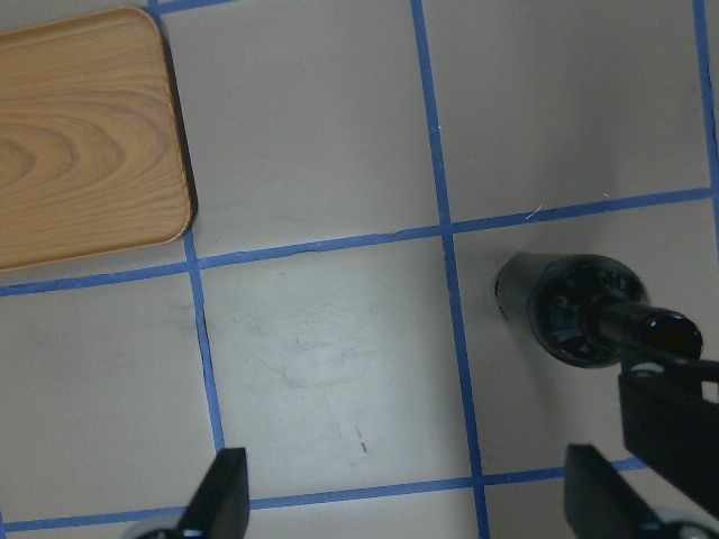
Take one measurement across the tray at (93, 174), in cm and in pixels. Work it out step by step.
True span ≈ 21.9 cm
Edge pixels: (58, 21), (98, 253)
Apparent span = √((98 - 58)² + (253 - 21)²) = 235 px
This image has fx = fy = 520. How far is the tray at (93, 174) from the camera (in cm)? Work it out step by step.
Depth = focal length · true span / apparent span = 520 · 21.9 / 235 = 48.5 cm
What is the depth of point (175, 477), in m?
0.507
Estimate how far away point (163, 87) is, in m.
0.482
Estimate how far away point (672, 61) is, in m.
0.455
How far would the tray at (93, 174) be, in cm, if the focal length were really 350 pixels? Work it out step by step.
Depth = focal length · true span / apparent span = 350 · 21.9 / 235 = 32.6 cm
